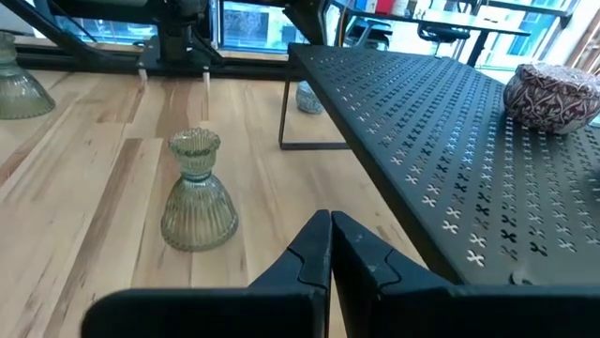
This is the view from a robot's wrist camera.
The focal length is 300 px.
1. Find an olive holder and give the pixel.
(198, 192)
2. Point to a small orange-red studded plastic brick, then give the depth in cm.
Small orange-red studded plastic brick not found
